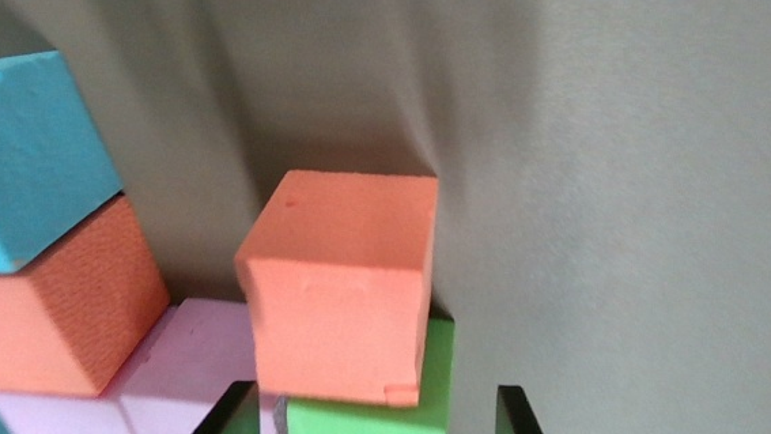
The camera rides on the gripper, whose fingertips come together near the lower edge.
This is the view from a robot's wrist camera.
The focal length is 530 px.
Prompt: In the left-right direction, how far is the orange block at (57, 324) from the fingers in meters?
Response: 0.119 m to the left.

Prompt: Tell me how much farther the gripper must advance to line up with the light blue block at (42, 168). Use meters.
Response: ~0.030 m.

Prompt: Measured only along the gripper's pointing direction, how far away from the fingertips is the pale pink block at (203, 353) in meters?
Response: ~0.063 m.

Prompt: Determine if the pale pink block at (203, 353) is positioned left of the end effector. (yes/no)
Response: Yes.

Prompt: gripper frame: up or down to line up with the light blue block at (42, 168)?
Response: Up.

